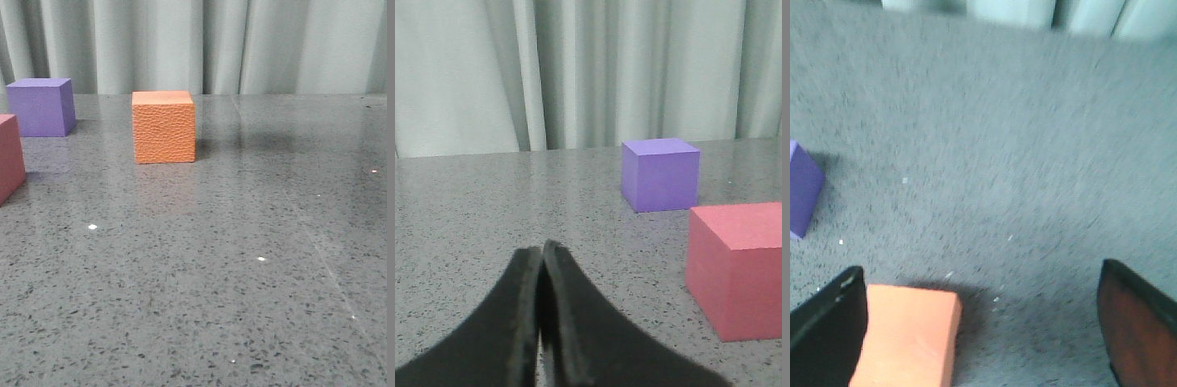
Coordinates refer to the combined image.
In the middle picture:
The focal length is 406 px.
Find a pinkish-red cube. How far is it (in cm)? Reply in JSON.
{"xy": [751, 268], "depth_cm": 21.7}
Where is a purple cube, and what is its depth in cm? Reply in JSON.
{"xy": [660, 173], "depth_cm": 39.5}
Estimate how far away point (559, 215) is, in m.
0.412
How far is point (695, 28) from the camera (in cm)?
62.0
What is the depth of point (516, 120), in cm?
66.1
